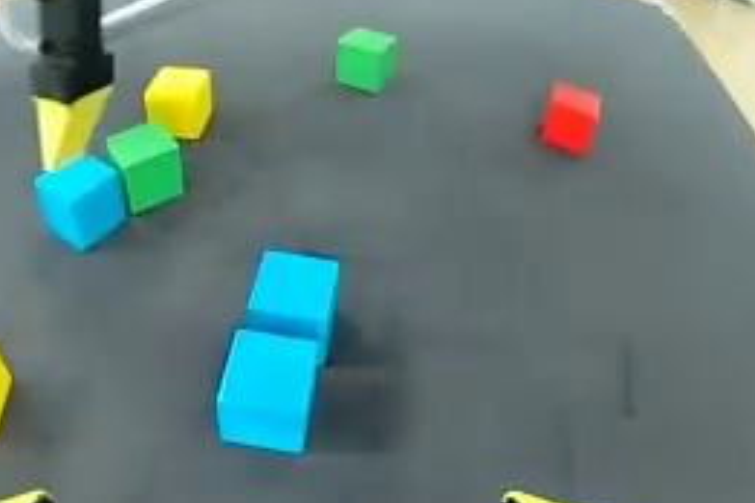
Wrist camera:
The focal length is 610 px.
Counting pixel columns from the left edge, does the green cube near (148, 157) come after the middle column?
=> no
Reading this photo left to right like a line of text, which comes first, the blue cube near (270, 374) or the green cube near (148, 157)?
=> the green cube
